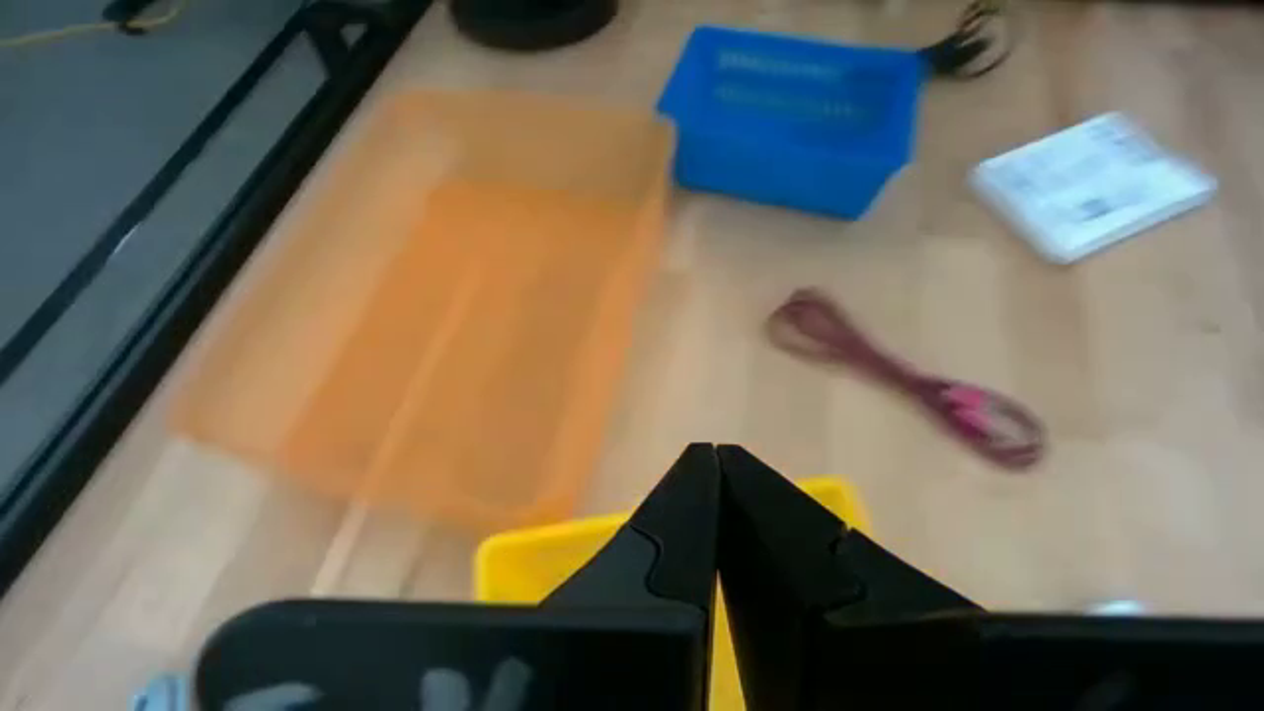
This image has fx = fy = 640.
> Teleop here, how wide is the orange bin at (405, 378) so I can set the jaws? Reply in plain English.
The physical width of the orange bin at (405, 378) comes out to 19.5 cm.
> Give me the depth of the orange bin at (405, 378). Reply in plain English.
The camera sees the orange bin at (405, 378) at a depth of 36.3 cm.
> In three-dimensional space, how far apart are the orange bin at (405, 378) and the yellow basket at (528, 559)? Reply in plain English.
The Euclidean distance from the orange bin at (405, 378) to the yellow basket at (528, 559) measures 15.1 cm.
